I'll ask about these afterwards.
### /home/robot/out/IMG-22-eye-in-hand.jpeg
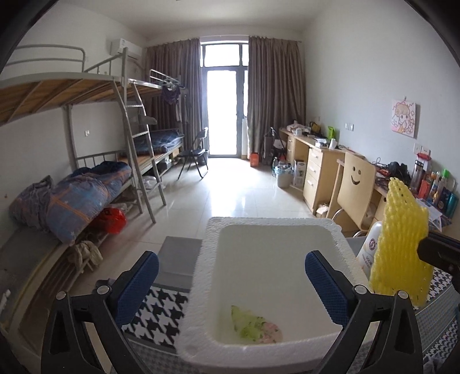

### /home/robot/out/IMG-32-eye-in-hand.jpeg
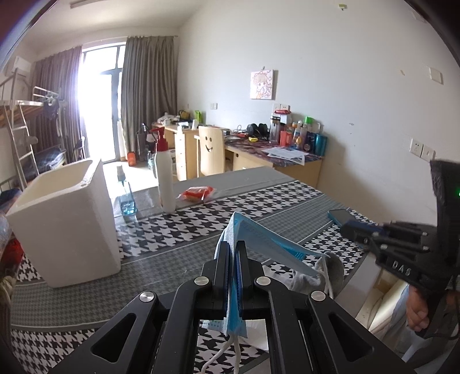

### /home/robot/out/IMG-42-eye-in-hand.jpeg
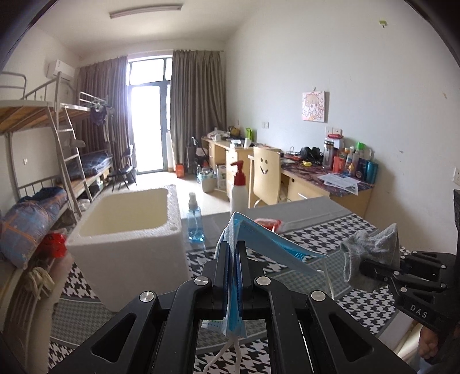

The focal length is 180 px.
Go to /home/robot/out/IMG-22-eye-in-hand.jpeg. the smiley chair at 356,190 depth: 3.2 ft
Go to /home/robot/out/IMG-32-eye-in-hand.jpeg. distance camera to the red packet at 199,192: 1.5 ft
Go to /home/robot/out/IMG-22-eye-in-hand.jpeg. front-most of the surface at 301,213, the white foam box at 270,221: the white foam box at 270,221
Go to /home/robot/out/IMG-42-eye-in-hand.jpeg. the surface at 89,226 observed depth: 0.7 ft
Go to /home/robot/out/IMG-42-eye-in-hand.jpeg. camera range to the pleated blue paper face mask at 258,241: 0.4 ft
